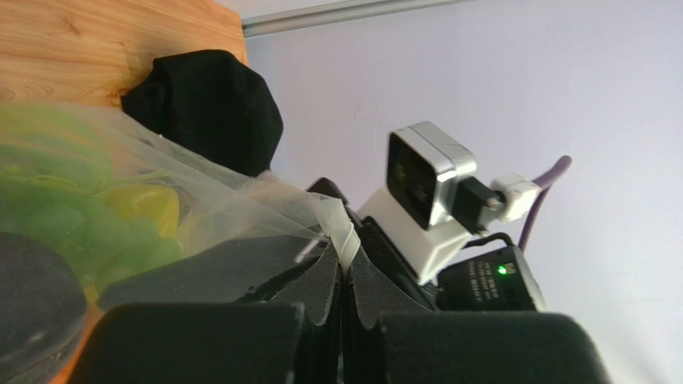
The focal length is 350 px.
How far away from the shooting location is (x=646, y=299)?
0.770 meters

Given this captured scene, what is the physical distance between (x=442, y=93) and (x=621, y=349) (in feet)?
2.420

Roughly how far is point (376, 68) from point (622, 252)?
667 millimetres

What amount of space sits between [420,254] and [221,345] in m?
0.155

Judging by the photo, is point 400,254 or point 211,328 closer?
point 211,328

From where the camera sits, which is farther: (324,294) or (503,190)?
(503,190)

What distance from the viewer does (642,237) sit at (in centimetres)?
73.5

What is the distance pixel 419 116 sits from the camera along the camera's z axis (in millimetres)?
728

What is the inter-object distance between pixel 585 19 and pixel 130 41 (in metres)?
0.750

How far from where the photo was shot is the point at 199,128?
0.394 metres

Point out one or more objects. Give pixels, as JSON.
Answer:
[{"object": "zip-top bag", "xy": [224, 200]}]

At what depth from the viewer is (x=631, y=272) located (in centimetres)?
75.8

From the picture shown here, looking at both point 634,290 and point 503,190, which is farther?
point 634,290

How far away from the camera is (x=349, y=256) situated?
4.50 inches

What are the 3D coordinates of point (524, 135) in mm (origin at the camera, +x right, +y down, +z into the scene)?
(368, -124, 710)

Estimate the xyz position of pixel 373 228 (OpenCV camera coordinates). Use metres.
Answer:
(0.015, 0.018, 0.190)

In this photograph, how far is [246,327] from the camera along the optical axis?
0.032 meters

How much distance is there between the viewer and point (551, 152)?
0.713 meters
